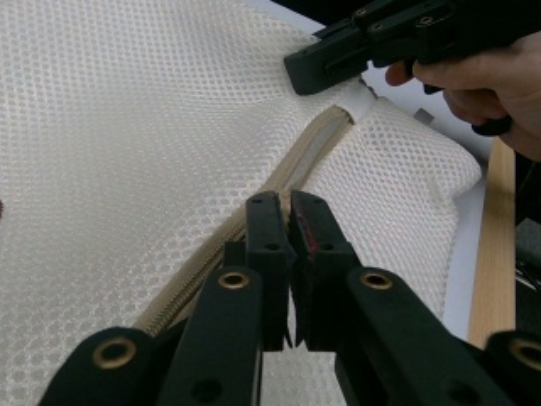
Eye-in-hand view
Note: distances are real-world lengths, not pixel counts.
What's the as-the-crow-flies distance from point 357,26 to point 514,142? Reply in plain English.
=> That's roughly 12.7 cm.
How far back from the lens is point 195,93? Reply in plain English.
=> Estimated at 21.0 cm.
how far is it point 202,263 to point 171,149
Reply in plain English.
=> ~8.1 cm
Point 528,149 or point 357,26, which one's closer? Reply in plain English.
=> Point 357,26 is nearer the lens.
quick check: point 212,36 or point 202,263 closer to cam? Reply in plain English.
=> Point 202,263, I think.
What depth does the camera see point 514,142 at? Reply in plain English.
=> About 23.6 cm from the camera.
How far from point 528,149 is point 212,36? Reply in plain English.
=> About 20.4 cm, straight-line.
For this image, determine the depth of point 171,149. Reply in plain English.
=> Depth: 18.8 cm.
